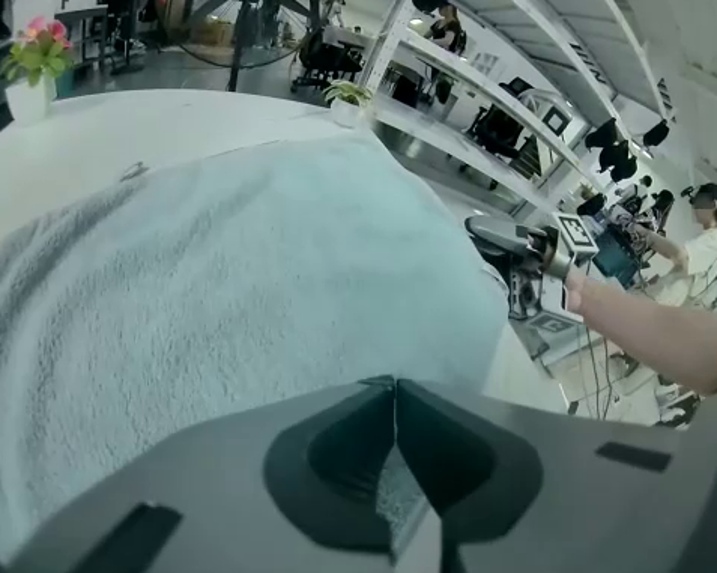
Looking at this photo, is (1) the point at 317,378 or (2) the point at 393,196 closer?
(1) the point at 317,378

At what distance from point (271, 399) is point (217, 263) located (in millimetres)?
90

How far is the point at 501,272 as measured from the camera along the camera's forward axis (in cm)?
27.1

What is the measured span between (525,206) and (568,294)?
233.3 cm

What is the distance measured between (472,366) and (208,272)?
19.2 centimetres

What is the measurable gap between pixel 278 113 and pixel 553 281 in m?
0.463

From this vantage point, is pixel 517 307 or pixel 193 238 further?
pixel 517 307

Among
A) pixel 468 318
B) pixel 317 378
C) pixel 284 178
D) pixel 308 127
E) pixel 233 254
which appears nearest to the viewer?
pixel 317 378

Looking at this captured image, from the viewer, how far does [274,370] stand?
115 mm

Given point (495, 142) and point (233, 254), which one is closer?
point (233, 254)

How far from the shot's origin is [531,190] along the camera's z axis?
1.396m

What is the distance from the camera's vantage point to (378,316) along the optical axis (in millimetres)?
155

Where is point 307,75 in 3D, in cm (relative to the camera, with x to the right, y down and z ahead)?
(-62.7, -220.9, 185.9)

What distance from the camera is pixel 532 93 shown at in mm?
873

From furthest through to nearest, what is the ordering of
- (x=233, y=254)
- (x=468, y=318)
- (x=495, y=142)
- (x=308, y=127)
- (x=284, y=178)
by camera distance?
(x=495, y=142)
(x=308, y=127)
(x=284, y=178)
(x=468, y=318)
(x=233, y=254)

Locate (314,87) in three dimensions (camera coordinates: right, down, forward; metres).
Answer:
(-0.545, -2.120, 1.957)

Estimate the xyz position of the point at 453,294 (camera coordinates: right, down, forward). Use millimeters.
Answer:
(82, 7, 187)

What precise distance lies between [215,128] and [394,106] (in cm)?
123.4

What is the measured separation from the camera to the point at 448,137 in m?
1.104

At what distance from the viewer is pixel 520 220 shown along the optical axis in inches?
75.17

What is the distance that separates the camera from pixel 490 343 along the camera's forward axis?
0.169 metres

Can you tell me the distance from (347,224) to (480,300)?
0.141 meters

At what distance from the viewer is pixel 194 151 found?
0.191 m
